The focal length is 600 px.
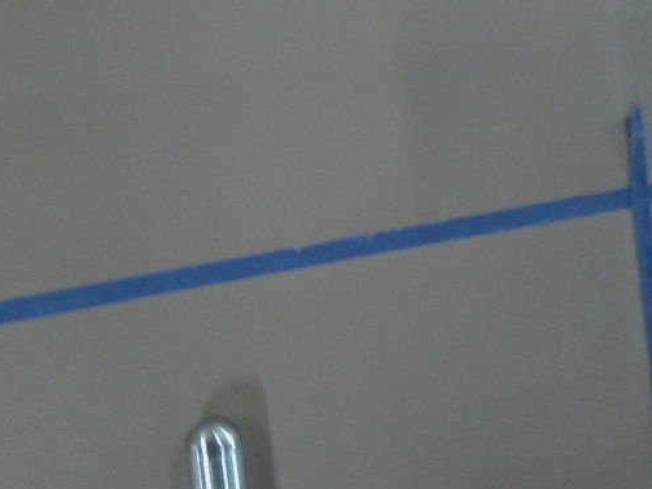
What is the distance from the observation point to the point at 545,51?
1.082 feet

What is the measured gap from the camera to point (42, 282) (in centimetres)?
30.9

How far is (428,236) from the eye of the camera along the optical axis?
32.9cm

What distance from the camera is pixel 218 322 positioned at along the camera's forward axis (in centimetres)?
31.6

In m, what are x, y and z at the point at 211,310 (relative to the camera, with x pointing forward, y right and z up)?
(0.316, -0.059, -0.034)

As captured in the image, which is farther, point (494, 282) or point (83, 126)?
point (494, 282)

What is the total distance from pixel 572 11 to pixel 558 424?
0.757 feet

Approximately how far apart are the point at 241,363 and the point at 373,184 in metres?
0.118

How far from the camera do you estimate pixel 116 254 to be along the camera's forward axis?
0.313 metres

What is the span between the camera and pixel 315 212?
1.066ft

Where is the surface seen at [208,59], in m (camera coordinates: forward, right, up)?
(0.321, -0.063, 0.099)

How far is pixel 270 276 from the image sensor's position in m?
0.321

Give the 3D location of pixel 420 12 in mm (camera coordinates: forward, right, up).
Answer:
(330, 52, 128)

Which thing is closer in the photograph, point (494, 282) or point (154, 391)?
point (154, 391)

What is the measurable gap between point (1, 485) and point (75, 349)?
0.076m

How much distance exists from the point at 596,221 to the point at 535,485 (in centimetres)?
15.2

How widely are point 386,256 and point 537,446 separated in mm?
137

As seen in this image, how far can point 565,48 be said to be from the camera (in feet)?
1.081

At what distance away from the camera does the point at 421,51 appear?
1.082 feet

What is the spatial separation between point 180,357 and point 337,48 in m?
0.184
